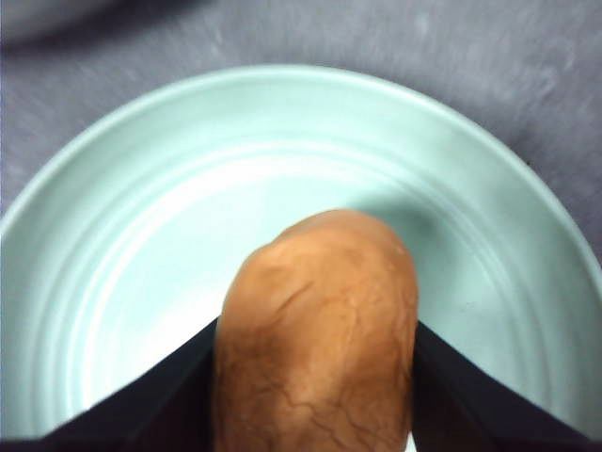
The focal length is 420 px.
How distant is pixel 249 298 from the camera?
9.0 cm

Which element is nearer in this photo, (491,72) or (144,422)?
(144,422)

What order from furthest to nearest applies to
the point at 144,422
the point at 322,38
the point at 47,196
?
the point at 322,38, the point at 47,196, the point at 144,422

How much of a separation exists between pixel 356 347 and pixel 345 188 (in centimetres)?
7.1

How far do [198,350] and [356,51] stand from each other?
12.1 centimetres

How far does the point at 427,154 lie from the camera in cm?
13.8

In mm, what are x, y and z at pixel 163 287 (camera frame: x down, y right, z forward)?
(22, -52, 150)

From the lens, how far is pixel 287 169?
0.149 meters

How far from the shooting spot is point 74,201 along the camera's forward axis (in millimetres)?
142

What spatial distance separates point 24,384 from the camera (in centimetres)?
14.3

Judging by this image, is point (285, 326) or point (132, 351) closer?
point (285, 326)

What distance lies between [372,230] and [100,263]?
101 mm

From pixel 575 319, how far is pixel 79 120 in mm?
187

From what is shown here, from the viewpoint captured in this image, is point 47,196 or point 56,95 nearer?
point 47,196

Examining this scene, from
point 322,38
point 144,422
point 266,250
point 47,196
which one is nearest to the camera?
point 144,422

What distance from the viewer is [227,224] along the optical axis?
151 mm

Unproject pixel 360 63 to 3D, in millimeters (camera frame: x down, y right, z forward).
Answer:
(-60, 19, 160)

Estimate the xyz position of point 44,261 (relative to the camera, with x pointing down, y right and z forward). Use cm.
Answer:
(1.2, -8.8, 14.3)

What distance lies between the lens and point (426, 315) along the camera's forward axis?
0.143 metres

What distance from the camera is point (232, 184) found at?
0.151m

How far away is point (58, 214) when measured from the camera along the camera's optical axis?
14.1cm

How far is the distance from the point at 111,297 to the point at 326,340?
0.319 feet

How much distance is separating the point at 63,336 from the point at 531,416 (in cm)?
14.3
